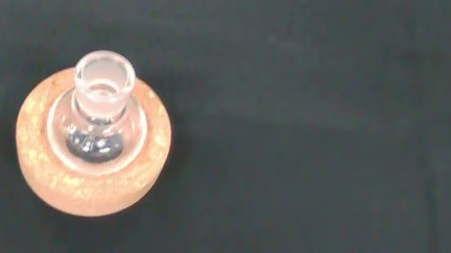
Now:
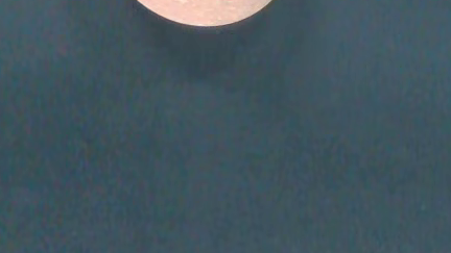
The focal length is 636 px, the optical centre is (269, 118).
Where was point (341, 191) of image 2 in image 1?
out of view
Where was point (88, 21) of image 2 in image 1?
[2, 218]
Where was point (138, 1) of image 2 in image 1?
[42, 200]
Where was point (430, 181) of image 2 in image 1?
out of view
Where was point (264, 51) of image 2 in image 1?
[141, 232]
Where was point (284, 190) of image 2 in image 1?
out of view
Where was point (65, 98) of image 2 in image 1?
out of view
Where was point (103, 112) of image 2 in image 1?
out of view
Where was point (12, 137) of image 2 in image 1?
out of view
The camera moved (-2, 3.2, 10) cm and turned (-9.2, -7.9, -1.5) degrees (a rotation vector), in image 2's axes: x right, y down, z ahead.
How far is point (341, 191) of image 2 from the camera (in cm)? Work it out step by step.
Same point in image 1: out of view, so can't triangulate
Depth ≈ 25.5 cm
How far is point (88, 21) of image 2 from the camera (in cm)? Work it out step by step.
Same point in image 1: (2, 218)
Lens distortion: small
Without the rotation = (2, 218) rotated by (9.2, 7.9, 1.5) degrees = (101, 107)
Disparity in y = 107 - 21 = 86 px
Pixels from centre = 107 - 118 = -11 px
Depth = (focal length · move down - pixels from centre · move ahead) / disparity = (636 · 3.2 - (-11) · 10) / 86 = (2035.2 - (-110)) / 86 = 2145.2 / 86 = 24.9 cm
